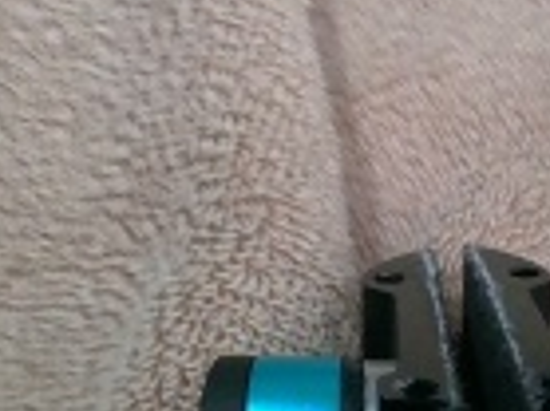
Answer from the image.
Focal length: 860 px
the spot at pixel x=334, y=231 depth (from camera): 5.3 inches
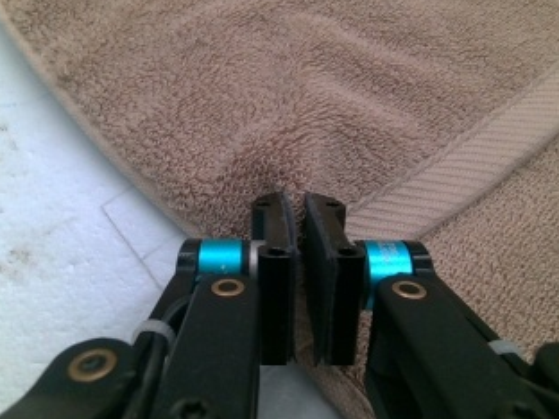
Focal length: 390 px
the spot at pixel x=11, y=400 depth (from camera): 3.7 inches
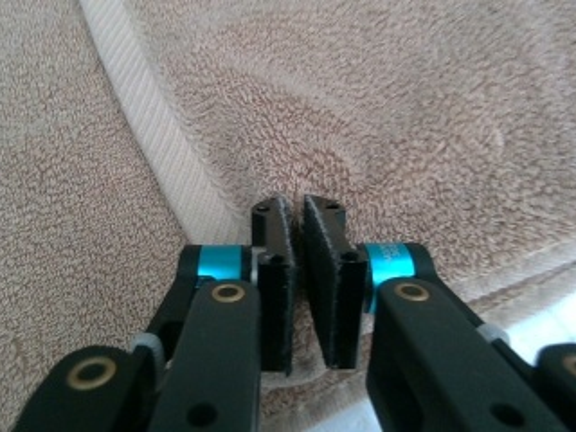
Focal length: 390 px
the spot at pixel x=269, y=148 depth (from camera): 5.5 inches
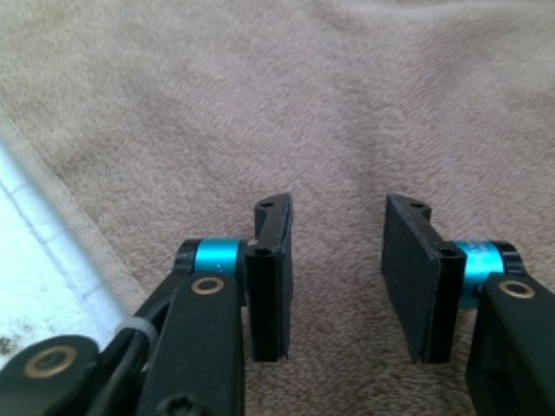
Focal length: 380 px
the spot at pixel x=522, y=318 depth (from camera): 2.3 inches
